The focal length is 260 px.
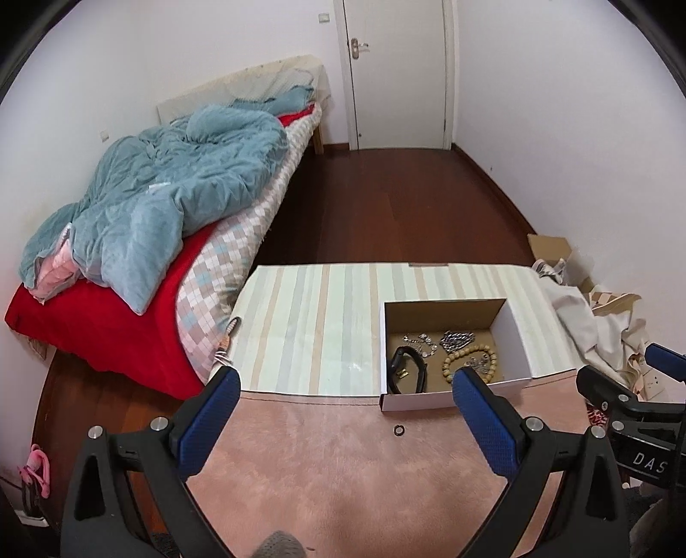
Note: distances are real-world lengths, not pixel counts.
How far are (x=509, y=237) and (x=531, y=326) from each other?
3.531 feet

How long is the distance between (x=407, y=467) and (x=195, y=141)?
151.4cm

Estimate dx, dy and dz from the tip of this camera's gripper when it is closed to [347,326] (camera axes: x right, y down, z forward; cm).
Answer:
(0.3, 1.7, 26.1)

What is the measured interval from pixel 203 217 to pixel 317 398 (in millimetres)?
438

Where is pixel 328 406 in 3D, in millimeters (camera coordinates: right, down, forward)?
(-21, 146, 313)

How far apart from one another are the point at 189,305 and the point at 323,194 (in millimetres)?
1334

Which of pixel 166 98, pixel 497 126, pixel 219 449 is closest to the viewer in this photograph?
pixel 219 449

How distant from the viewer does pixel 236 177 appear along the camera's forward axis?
0.590 metres

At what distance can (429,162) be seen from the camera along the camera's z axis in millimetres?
1863

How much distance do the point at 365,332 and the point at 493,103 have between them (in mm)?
1734

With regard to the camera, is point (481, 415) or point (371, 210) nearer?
point (481, 415)

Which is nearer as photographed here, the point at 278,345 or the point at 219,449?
the point at 219,449

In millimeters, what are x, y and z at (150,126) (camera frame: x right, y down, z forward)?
(-1847, -1569, 1606)

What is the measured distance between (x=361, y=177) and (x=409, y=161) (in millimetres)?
499

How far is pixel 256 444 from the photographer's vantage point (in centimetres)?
28.0

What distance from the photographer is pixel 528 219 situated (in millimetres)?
1133

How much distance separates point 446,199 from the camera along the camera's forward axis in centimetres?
145.0

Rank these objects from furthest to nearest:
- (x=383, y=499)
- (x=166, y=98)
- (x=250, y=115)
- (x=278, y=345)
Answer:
(x=166, y=98), (x=250, y=115), (x=278, y=345), (x=383, y=499)

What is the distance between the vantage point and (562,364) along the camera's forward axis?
0.298 metres

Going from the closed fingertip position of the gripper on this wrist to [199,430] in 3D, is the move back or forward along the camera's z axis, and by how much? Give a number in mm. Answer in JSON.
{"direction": "back", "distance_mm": 61}

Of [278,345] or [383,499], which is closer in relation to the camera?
[383,499]

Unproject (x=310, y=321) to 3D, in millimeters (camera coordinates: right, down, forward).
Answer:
(-53, 46, 403)

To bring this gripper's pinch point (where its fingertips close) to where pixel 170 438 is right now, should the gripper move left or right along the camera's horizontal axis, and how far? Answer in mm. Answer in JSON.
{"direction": "left", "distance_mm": 54}

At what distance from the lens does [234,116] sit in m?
0.968

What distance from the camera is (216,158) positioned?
0.703 m

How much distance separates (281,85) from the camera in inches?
61.72

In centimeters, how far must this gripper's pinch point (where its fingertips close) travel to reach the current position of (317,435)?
21.4
